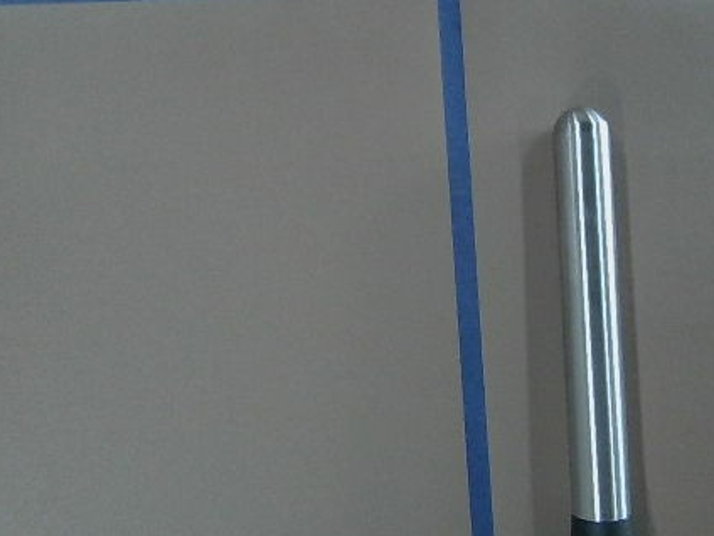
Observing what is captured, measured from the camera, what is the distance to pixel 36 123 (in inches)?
13.23

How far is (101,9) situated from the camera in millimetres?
335

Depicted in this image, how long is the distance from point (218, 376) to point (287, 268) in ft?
0.177

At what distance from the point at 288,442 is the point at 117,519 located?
0.078 meters

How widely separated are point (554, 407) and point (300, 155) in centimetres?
15.7

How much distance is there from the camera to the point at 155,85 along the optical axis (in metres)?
0.337

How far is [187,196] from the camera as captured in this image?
0.338 meters

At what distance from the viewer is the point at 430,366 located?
13.46 inches

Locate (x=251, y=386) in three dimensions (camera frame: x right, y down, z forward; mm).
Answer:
(-44, 51, 341)

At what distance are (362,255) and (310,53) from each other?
0.090m

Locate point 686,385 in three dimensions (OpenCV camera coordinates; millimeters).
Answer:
(148, 53, 344)

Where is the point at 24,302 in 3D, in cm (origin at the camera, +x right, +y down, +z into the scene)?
(-13.7, 1.4, 33.8)

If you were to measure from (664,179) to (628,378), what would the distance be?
0.091 meters

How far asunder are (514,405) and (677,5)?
19.4cm

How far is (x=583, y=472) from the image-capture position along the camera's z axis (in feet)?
1.080

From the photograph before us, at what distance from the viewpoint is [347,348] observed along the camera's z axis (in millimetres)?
341

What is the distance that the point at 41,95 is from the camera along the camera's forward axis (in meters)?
0.336

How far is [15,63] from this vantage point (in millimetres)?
335
